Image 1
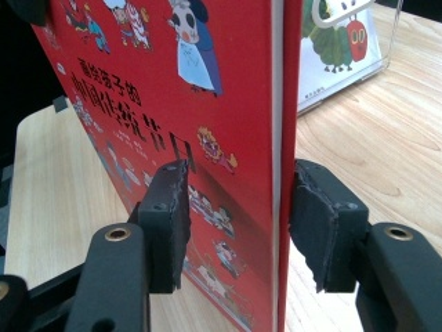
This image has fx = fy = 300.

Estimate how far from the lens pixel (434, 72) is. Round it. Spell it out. thirty-five centimetres
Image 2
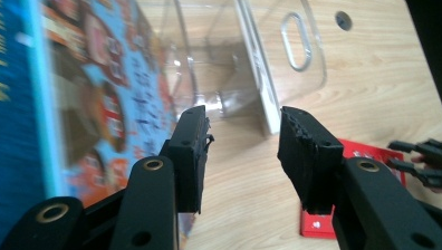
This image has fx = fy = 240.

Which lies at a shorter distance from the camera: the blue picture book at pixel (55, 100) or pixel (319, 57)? the blue picture book at pixel (55, 100)
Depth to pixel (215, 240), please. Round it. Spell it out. thirty-five centimetres
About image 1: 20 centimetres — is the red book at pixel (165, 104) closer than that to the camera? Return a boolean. true
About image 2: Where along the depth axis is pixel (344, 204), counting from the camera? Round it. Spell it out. seven centimetres
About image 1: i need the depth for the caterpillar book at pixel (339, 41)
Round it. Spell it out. thirty-three centimetres
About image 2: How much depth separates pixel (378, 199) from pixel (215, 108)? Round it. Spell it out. thirty-three centimetres
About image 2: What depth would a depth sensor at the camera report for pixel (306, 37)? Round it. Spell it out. thirty-one centimetres
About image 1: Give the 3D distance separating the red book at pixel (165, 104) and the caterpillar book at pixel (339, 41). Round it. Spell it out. thirty centimetres
